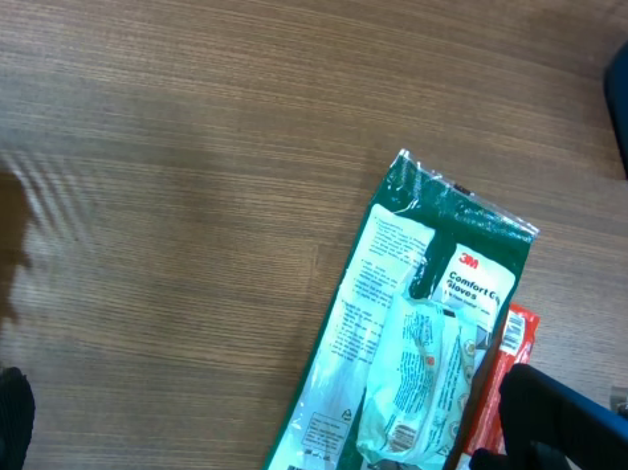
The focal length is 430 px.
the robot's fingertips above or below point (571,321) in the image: below
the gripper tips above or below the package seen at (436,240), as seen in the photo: below
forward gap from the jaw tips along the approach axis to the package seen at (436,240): 22.1 cm
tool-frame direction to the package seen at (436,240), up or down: down
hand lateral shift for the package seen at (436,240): 12.2 cm right
